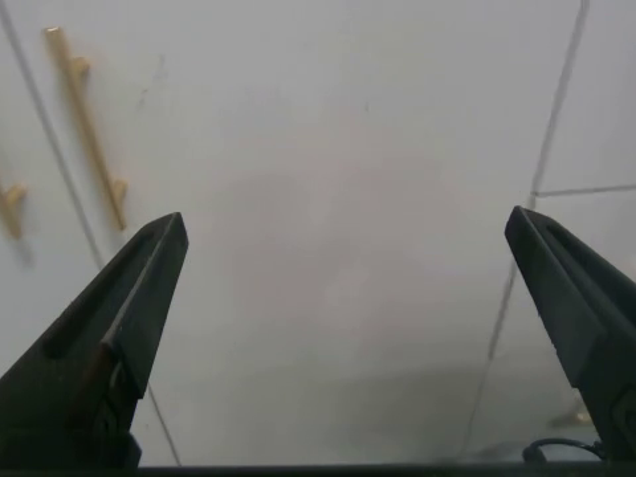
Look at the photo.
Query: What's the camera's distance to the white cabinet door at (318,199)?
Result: Approximately 14.4 inches
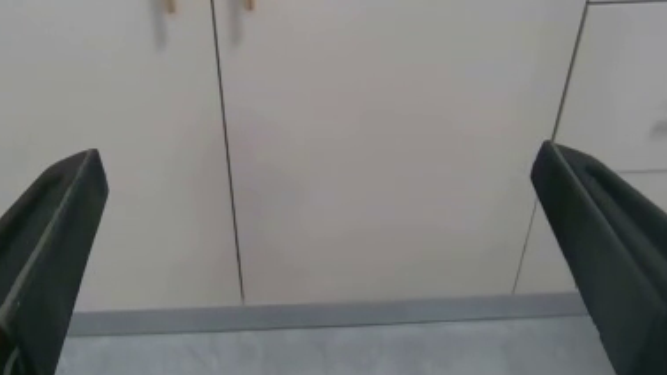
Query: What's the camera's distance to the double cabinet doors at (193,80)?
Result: Approximately 25.6 inches
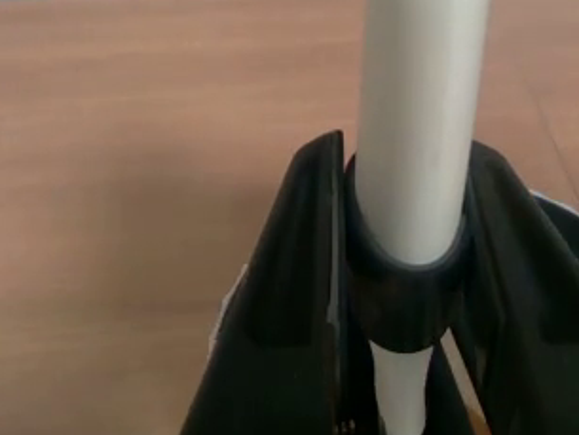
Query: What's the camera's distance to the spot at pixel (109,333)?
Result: Approximately 15.0 inches
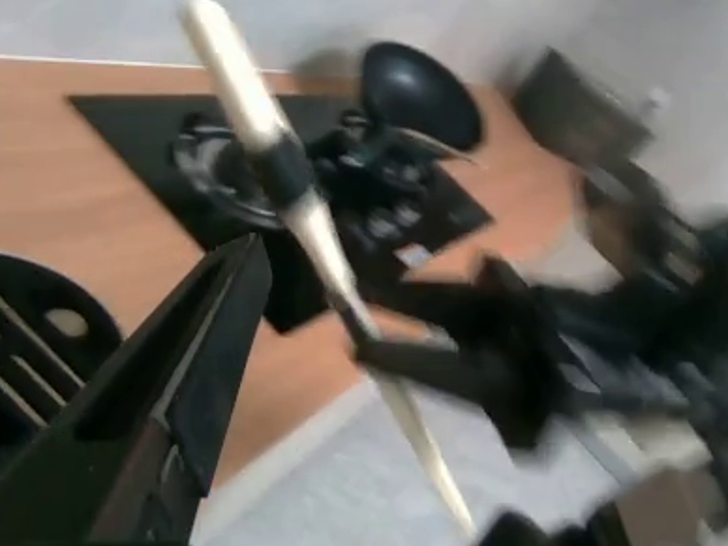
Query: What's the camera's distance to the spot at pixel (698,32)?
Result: Approximately 63.2 inches
